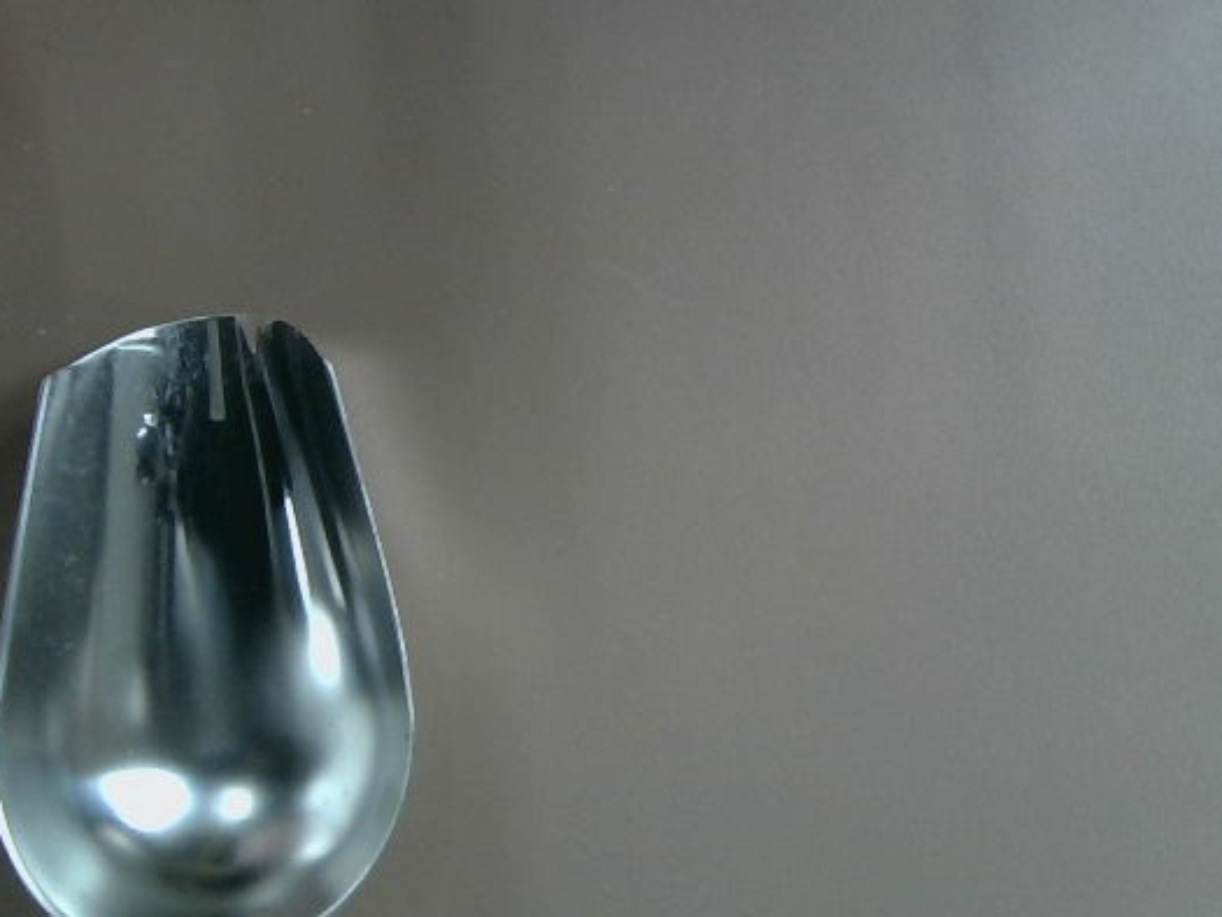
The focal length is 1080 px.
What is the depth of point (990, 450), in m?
0.287
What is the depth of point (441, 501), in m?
0.285
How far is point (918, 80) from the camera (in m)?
0.280
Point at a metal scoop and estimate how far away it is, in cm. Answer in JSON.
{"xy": [203, 729], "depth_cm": 26.2}
